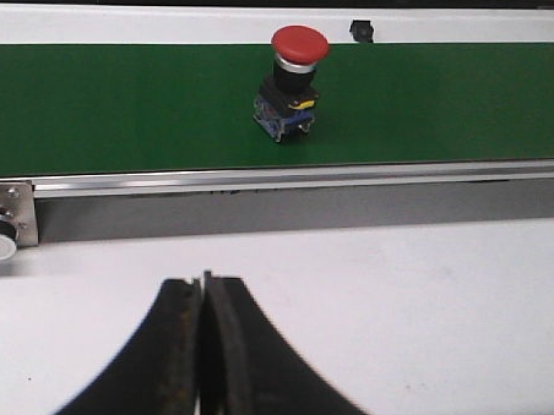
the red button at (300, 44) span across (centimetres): 4
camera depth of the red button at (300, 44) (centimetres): 39
